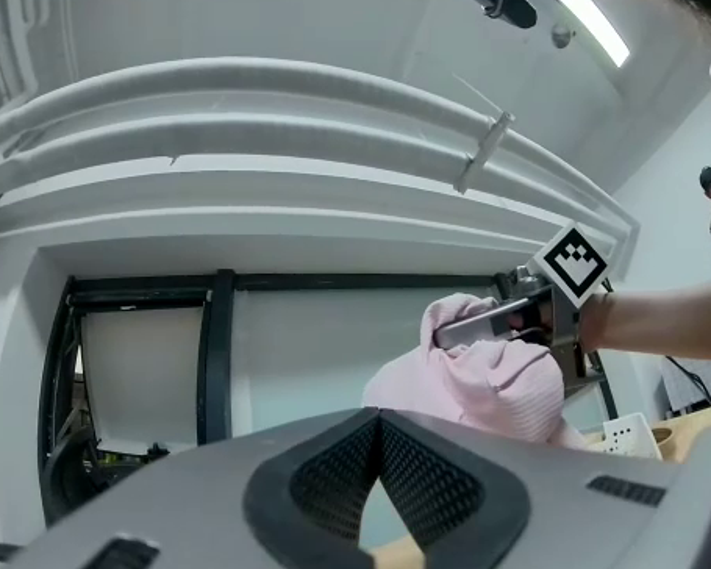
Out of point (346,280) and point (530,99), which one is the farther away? point (530,99)
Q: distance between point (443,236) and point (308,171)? ~27.8 in
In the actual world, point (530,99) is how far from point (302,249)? ~101.9 in
